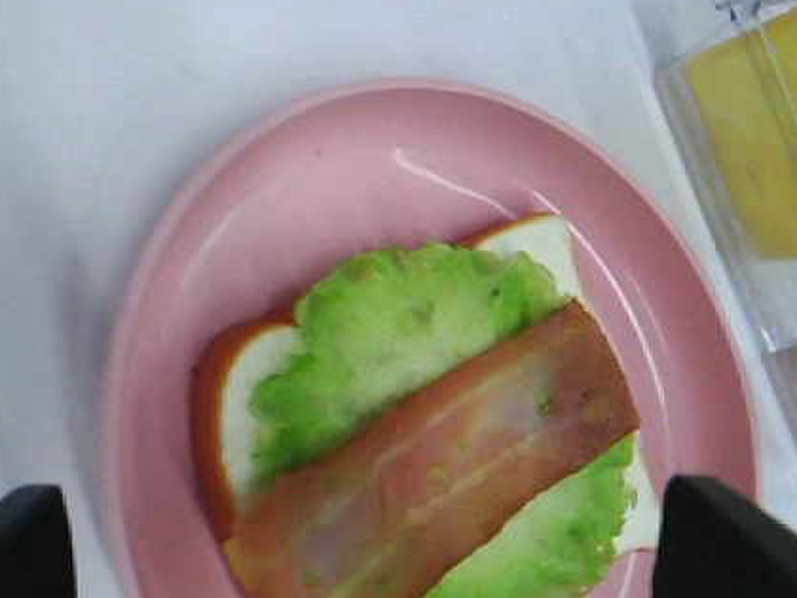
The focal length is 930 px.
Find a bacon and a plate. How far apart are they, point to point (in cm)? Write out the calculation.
Bacon: at (355, 532), depth ≈ 23.2 cm
Plate: at (363, 166), depth ≈ 27.9 cm
Difference in the image plane ≈ 9.8 cm
Depth difference = 27.9 − 23.2 = 4.7 cm
Distance = √(difference in the image plane² + depth difference²) = √(9.8² + 4.7²) = 10.9 cm
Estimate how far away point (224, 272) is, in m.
0.254
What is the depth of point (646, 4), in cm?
36.6
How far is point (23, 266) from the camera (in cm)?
23.8
